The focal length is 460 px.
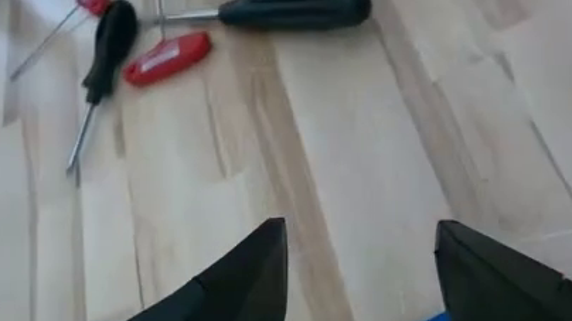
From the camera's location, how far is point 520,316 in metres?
0.067

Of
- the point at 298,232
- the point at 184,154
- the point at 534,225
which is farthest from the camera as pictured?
the point at 184,154

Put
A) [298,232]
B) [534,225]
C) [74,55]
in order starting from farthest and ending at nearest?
1. [74,55]
2. [298,232]
3. [534,225]

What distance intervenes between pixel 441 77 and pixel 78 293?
0.908 ft

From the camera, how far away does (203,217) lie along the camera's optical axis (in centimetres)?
30.1

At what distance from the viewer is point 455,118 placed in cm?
25.3

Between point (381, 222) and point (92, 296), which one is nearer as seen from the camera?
point (381, 222)

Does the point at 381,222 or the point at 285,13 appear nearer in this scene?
the point at 381,222

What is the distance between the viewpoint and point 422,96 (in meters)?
0.267

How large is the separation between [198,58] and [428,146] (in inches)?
7.43

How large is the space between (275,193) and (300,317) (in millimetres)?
76

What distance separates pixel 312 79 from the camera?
0.305m

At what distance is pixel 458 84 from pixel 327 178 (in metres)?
0.094

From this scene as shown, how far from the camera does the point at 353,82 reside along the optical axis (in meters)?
0.291

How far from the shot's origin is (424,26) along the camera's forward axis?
28.4 cm

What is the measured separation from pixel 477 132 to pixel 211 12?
8.88 inches

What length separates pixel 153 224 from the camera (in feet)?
1.039

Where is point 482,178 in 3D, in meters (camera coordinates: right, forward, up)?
(0.103, 0.234, -0.010)

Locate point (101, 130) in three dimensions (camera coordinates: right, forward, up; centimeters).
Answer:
(-14.4, 37.2, 2.3)

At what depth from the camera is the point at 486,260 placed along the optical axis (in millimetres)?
79

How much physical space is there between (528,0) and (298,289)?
0.702 feet

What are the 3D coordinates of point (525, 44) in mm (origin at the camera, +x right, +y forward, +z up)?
(136, 251, 66)
